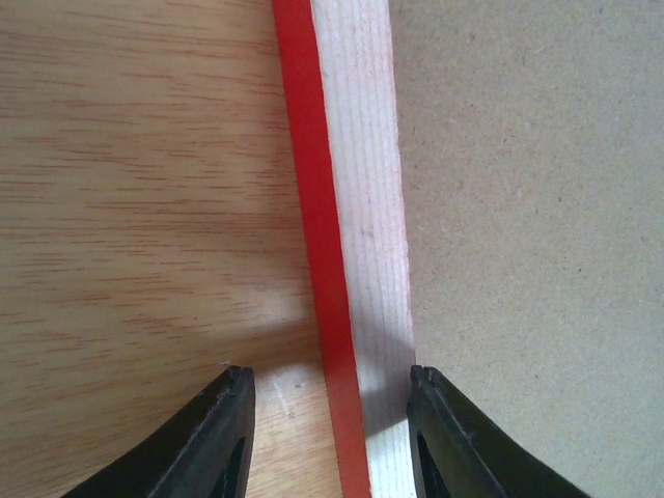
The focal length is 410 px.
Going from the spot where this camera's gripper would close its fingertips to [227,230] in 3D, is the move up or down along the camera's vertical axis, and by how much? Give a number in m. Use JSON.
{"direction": "up", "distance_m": 0.037}

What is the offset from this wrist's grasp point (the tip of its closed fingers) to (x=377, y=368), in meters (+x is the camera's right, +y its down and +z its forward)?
(0.010, -0.007, -0.006)

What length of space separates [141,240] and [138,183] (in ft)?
0.038

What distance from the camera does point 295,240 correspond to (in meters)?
0.097

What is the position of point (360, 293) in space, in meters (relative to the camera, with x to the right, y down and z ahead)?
(0.007, 0.010, 0.085)

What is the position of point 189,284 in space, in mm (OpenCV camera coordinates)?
(-30, 8, 88)

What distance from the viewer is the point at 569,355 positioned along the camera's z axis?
0.470 feet

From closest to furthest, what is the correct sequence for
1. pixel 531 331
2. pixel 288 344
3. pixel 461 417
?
1. pixel 461 417
2. pixel 288 344
3. pixel 531 331

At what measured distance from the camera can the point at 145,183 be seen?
0.264 ft

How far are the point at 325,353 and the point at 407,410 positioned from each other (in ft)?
0.078

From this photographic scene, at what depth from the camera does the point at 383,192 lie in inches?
3.28

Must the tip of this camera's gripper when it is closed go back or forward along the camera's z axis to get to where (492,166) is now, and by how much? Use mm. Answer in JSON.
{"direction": "forward", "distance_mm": 21}

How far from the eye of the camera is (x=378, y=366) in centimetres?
9.0

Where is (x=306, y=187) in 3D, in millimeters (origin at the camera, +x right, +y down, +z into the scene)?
(-5, -13, 90)

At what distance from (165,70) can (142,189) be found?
2.3cm

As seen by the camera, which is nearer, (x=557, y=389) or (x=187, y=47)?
(x=187, y=47)

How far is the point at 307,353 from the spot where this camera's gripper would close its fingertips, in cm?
1.3

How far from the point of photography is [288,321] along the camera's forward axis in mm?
100

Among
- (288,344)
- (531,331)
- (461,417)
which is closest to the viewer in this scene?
(461,417)

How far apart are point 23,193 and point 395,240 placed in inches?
2.79

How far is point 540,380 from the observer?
0.139 meters

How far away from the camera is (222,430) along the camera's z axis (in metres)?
0.075

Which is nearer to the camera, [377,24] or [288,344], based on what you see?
[377,24]

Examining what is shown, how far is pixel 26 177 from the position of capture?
7.2 cm

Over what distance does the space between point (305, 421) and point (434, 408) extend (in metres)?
0.044

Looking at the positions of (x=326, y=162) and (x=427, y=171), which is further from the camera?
(x=427, y=171)
